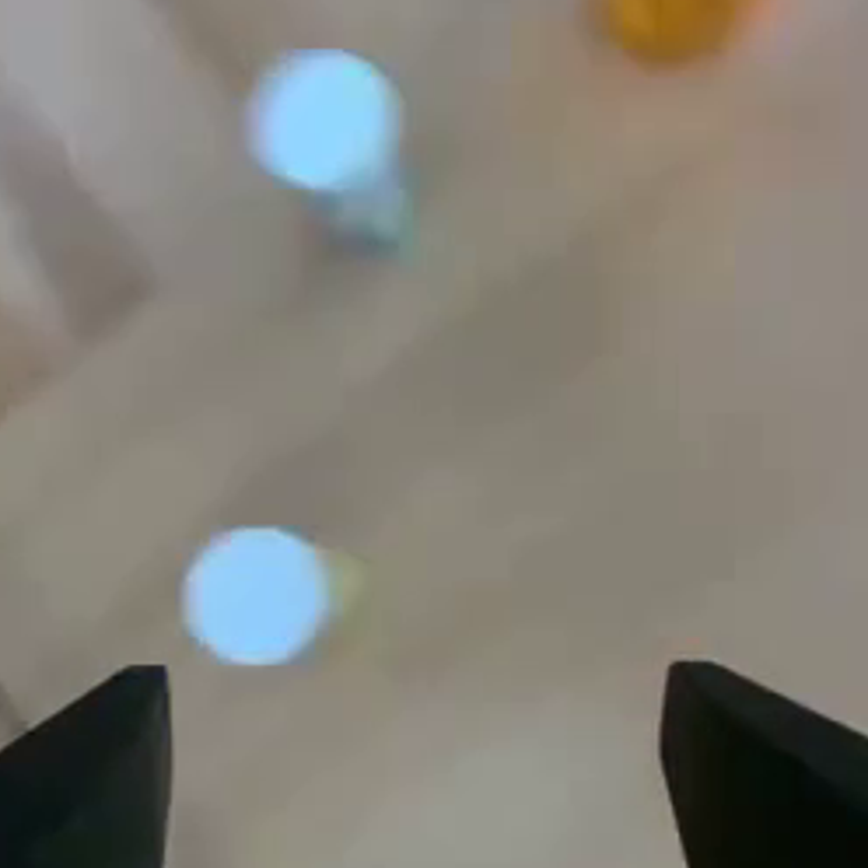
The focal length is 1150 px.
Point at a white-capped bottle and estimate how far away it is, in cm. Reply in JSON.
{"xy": [257, 596], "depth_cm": 21.4}
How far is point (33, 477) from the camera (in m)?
0.291
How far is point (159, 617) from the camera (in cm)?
28.5
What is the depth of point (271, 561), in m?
0.214
